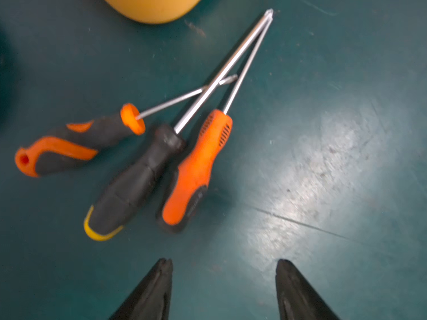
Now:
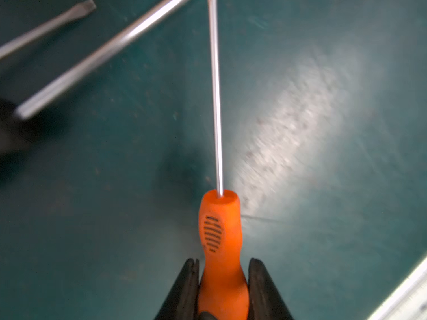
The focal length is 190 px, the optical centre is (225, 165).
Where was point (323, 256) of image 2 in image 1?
[383, 278]
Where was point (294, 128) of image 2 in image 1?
[359, 158]
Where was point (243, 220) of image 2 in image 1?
[312, 231]
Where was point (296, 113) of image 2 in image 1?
[360, 147]
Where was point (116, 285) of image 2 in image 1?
[201, 277]
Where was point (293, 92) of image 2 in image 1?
[358, 131]
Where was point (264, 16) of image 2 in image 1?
[339, 82]
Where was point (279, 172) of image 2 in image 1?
[345, 192]
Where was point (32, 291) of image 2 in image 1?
[138, 270]
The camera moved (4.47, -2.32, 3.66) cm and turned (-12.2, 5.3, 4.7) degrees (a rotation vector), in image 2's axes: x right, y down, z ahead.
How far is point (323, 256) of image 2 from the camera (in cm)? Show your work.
In image 1: (383, 278)
Lens distortion: small, but non-square pixels can throw off triangulation
Estimated depth ≈ 14.2 cm
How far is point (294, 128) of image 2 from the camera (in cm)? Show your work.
In image 1: (359, 158)
Lens distortion: small
Corrected for the turn = (359, 158) rotated by (12.2, -5.3, -4.7) degrees = (336, 108)
Parallax in x = 336 - 294 = 42 px
Pixels from centre = 336 - 225 = 111 px
Depth = (focal length × move right - pixels from centre × move ahead) / parallax = (190 × 4.47 - 111 × 3.66) / 42 = (849.3 - 406.26) / 42 = 443.04 / 42 = 10.5 cm
